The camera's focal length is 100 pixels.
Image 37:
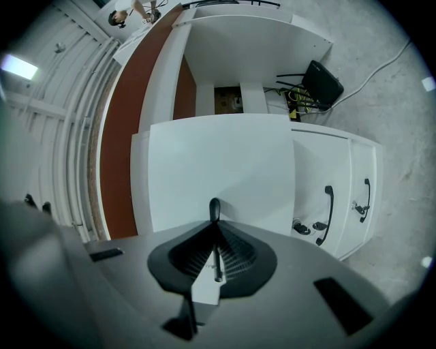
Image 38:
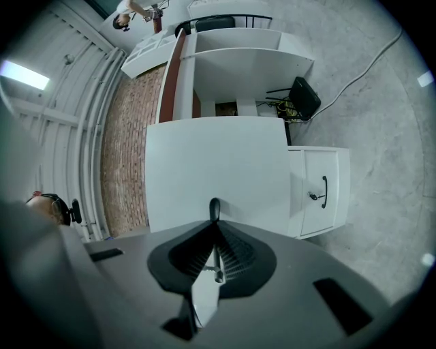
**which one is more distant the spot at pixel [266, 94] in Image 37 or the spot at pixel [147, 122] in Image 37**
spot at pixel [266, 94] in Image 37

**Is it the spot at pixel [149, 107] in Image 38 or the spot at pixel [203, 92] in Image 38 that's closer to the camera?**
spot at pixel [203, 92] in Image 38

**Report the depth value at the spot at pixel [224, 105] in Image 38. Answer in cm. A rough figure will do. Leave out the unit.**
83

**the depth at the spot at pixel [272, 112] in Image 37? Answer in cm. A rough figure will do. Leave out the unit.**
60

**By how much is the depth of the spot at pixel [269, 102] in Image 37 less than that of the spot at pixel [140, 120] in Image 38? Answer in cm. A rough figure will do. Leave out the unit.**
39

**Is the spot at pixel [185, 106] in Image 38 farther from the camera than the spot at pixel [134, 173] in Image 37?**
yep

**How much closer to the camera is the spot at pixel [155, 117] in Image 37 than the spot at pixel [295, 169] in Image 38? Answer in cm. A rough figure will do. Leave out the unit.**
11

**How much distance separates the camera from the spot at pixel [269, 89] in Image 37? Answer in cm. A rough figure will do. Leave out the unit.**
56

